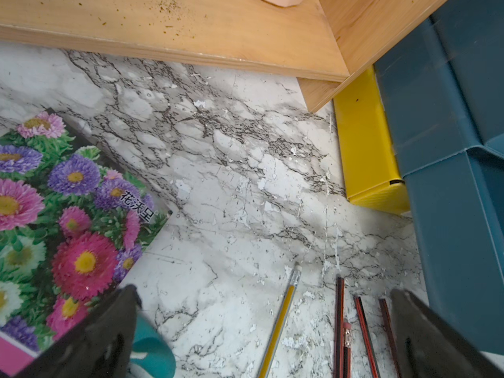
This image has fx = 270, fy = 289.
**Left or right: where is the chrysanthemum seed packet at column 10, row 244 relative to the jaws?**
left

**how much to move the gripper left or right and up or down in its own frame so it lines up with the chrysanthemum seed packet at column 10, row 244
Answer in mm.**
left by 140 / down by 22

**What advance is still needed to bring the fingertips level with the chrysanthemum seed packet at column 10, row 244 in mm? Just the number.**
48

